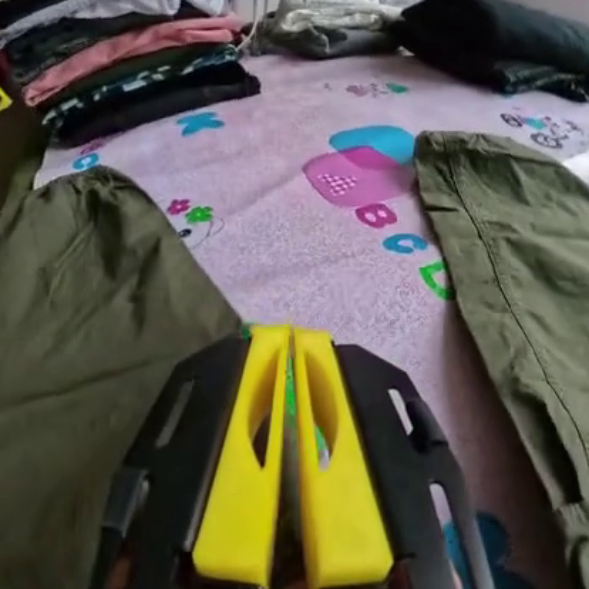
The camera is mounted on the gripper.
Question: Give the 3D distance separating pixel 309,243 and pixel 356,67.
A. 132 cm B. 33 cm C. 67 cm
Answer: C

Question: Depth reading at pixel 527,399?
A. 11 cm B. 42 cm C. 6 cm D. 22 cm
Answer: D

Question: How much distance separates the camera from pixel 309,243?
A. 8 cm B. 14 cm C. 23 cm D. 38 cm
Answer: D

